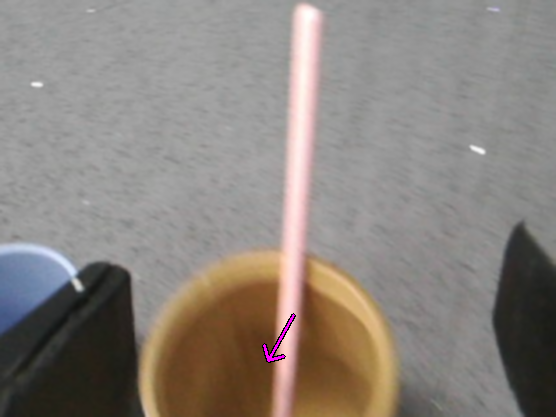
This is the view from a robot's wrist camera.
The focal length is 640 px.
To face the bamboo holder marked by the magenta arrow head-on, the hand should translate 1 inch to the left and 4 inches down.
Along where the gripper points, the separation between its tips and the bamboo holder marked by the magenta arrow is 5 inches.
